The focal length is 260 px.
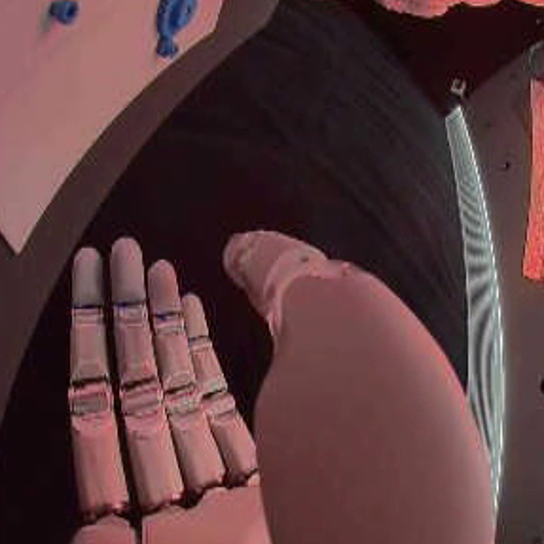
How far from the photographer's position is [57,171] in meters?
0.189

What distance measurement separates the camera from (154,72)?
276 millimetres

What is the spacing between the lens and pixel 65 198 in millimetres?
222

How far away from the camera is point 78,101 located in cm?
17.1

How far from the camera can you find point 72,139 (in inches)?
7.53
